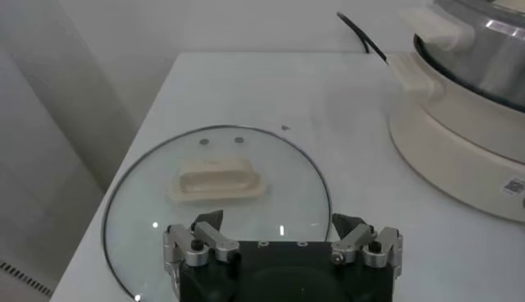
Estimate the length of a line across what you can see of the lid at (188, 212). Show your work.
Actual span ≈ 28.7 cm
Edges: (103, 247), (313, 162)
Apparent span = sqrt((313 - 103)^2 + (247 - 162)^2) = 227 px
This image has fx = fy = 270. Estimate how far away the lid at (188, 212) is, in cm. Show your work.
Depth = focal length * actual span / apparent span = 270 * 28.7 / 227 = 34.1 cm
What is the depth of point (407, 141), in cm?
39.0
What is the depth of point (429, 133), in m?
0.346
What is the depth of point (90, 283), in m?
0.281
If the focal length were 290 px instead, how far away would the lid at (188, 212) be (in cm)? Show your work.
Depth = focal length * actual span / apparent span = 290 * 28.7 / 227 = 36.7 cm
